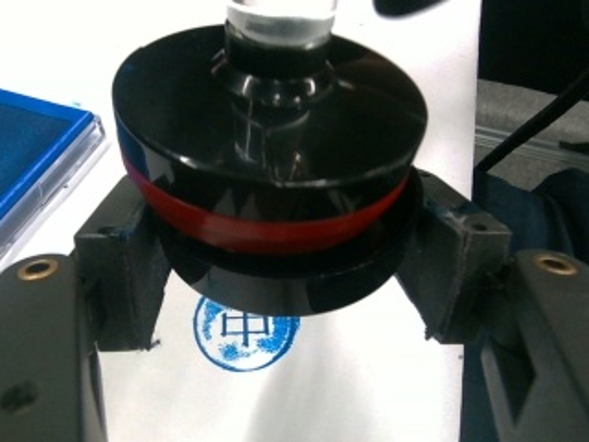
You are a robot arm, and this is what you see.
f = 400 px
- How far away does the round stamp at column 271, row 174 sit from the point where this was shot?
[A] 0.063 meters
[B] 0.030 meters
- A
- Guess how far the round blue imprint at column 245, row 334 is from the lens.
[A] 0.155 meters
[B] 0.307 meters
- A
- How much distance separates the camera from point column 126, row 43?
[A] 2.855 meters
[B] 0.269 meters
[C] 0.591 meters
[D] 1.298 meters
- B
